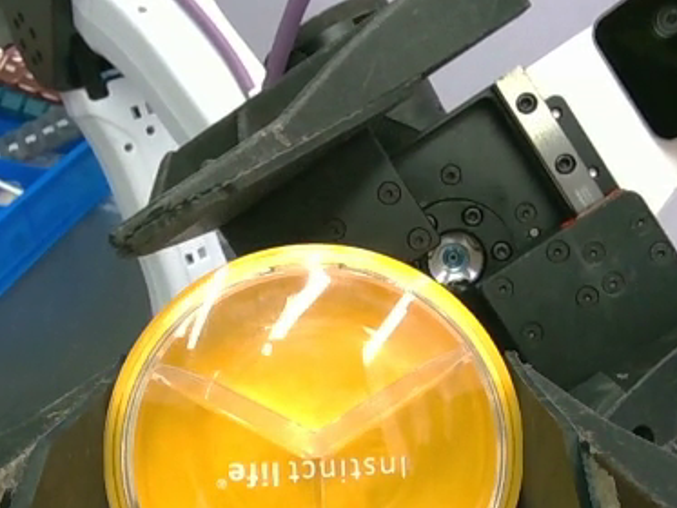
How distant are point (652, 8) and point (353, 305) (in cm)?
12.7

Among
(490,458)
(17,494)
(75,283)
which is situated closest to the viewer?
(17,494)

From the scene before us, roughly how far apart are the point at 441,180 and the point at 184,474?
0.374 ft

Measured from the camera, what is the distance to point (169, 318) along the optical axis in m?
0.122

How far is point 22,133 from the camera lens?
0.913 m

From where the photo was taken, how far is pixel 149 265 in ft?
1.652

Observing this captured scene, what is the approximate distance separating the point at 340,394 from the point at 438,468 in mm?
22

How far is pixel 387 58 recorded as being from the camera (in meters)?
0.165

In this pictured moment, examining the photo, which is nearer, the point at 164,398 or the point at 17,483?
the point at 17,483

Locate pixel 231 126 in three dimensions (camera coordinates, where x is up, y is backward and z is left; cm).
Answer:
(3.4, -19.0, 2.8)

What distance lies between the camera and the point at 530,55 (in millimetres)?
619

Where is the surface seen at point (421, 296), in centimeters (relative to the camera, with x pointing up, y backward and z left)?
(-0.8, -12.5, -1.5)

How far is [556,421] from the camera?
107mm

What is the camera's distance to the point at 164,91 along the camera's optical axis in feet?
1.217

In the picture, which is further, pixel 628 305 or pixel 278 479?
pixel 628 305

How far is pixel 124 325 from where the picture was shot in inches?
29.44

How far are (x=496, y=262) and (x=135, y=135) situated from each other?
12.54 inches

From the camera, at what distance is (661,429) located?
0.568 ft

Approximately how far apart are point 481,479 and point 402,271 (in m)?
0.040

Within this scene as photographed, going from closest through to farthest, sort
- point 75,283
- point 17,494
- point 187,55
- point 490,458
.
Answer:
point 17,494 < point 490,458 < point 187,55 < point 75,283

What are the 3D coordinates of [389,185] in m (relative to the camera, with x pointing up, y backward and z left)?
(0.018, -0.193, -0.014)

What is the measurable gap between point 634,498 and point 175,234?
0.287 ft

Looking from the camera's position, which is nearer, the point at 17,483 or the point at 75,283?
the point at 17,483
